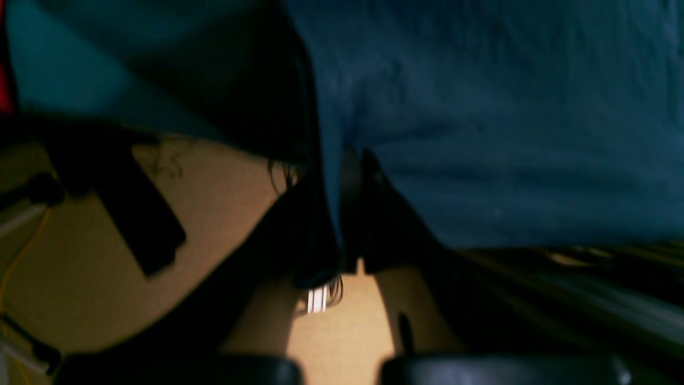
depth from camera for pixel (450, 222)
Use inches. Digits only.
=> 7
